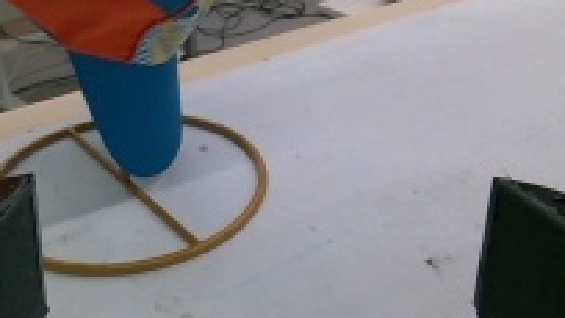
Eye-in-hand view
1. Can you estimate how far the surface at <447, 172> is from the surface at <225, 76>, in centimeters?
20
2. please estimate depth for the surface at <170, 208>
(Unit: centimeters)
32
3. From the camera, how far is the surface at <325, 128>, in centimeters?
40
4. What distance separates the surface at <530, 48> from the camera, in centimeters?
52
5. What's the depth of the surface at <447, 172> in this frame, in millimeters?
354
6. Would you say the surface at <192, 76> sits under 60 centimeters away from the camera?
Yes.
